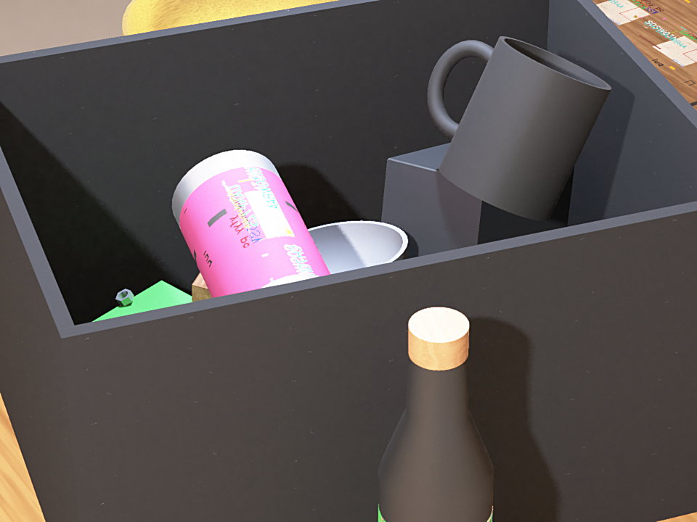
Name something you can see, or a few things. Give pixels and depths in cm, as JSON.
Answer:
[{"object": "bottle", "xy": [436, 433], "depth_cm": 111.6}]

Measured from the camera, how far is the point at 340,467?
1218 mm

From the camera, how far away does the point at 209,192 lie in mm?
1297

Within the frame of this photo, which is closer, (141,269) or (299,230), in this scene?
(299,230)

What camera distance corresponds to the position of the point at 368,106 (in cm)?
145.2

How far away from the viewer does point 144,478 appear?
1.177 meters

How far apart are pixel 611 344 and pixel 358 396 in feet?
0.491

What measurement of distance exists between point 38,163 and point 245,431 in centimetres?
29.5

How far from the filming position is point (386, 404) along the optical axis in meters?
1.205

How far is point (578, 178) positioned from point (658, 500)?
24.9 centimetres

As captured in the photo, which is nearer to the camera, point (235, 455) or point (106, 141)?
point (235, 455)

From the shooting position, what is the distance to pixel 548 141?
127.3cm

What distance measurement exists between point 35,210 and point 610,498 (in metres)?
0.407

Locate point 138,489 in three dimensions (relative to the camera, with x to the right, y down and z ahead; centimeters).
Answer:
(-11.2, 12.2, 117.9)

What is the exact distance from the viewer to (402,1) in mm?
1417

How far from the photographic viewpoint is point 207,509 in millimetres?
1203

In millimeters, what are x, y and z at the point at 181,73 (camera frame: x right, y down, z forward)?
(-105, -118, 1392)
